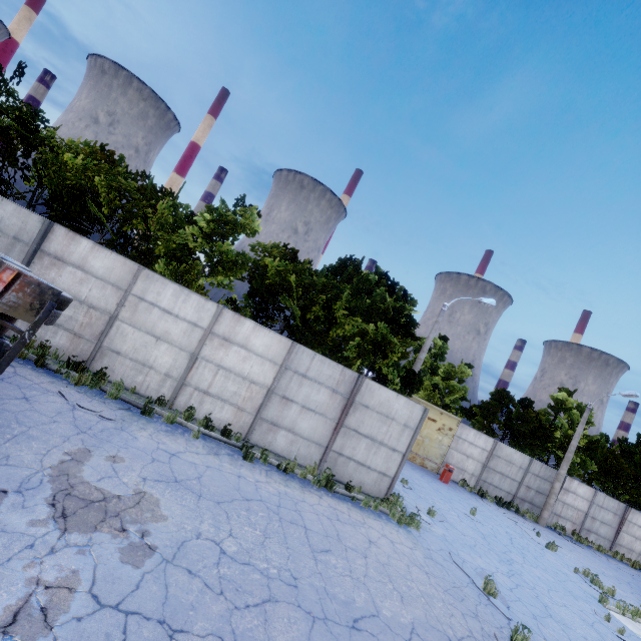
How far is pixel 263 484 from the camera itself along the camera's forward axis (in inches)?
340

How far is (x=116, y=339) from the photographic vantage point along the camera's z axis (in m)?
10.2

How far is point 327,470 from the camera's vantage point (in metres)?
11.3

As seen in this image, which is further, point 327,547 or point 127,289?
point 127,289

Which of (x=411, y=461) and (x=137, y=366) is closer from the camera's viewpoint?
(x=137, y=366)

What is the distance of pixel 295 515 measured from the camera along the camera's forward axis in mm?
7922

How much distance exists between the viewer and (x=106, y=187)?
11.2 m

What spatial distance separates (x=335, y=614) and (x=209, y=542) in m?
2.47

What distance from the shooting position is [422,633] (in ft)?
19.9

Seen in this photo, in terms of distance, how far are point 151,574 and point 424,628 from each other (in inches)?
207

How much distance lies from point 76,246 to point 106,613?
989 cm

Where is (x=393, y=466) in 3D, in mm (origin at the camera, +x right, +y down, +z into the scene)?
(2644, 5307, 11672)

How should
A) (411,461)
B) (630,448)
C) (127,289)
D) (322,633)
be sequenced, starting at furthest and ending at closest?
(630,448) → (411,461) → (127,289) → (322,633)

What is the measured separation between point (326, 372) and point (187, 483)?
5.72m

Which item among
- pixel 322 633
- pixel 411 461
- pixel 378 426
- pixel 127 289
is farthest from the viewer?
pixel 411 461

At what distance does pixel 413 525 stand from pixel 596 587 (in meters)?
10.9

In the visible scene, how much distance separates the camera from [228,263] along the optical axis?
12422mm

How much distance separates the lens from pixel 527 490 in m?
22.2

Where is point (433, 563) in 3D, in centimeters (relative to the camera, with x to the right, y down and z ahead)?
(315, 678, 895)

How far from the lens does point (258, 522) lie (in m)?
6.93

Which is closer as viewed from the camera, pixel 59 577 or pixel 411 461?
pixel 59 577

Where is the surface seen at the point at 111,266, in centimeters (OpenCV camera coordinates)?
(-663, -170, 1018)

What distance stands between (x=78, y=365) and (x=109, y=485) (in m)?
5.45
